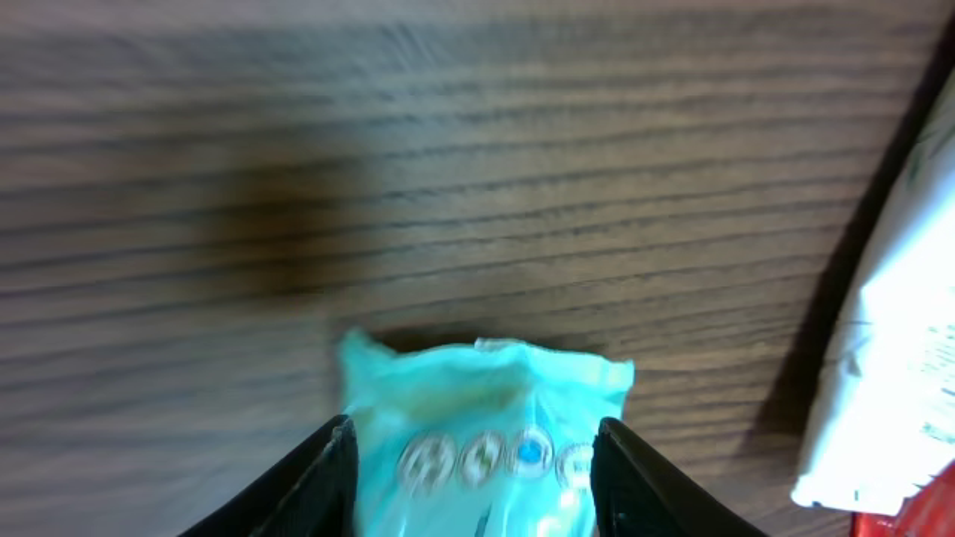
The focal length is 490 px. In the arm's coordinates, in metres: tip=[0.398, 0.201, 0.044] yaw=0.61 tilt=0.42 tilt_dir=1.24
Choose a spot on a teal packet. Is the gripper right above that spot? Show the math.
Teal packet: pixel (475, 415)
Spot straight below the gripper: (433, 383)
Gap right in the picture ≈ 0.008 m
Gap up in the picture ≈ -0.006 m
Picture right, in the arm's axes = (cos(yaw), sin(yaw)) = (cos(0.61), sin(0.61)) = (0.820, 0.573)
Picture up, in the arm's axes = (-sin(yaw), cos(yaw)) = (-0.573, 0.820)
Move = gap right × picture right + gap up × picture up = 0.008 × (0.820, 0.573) + (-0.006) × (-0.573, 0.820) = (0.010, 0.000) m
Target = tip + move = (0.398, 0.201) + (0.010, 0.000) = (0.408, 0.201) m
Length of the move = √(0.010² + 0.000²) = 0.010 m
Lined up (within 0.02 m)? 0.010 < 0.02, so yes
